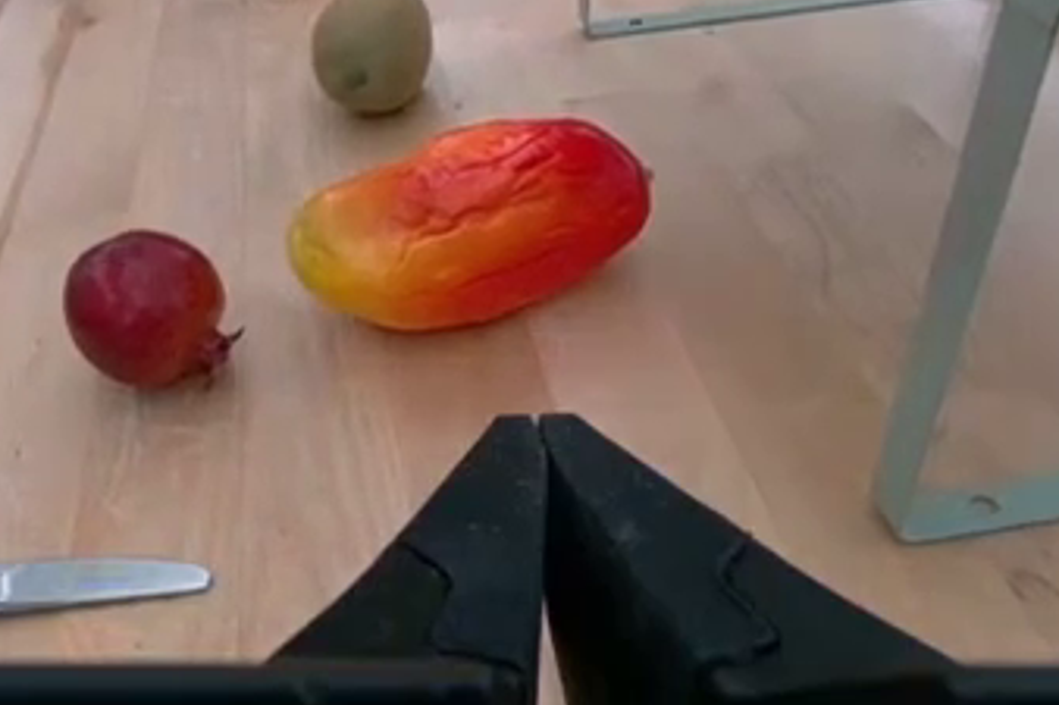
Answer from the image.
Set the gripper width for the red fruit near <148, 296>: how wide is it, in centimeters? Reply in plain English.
Edge to edge, the red fruit near <148, 296> spans 4.7cm.

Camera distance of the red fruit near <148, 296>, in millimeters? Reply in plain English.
Looking through the camera, the red fruit near <148, 296> is about 304mm away.

